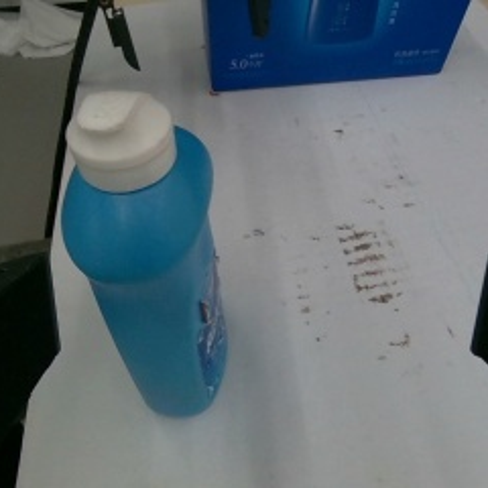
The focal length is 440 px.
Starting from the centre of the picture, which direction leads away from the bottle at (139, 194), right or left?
right
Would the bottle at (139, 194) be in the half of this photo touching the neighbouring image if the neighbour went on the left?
yes
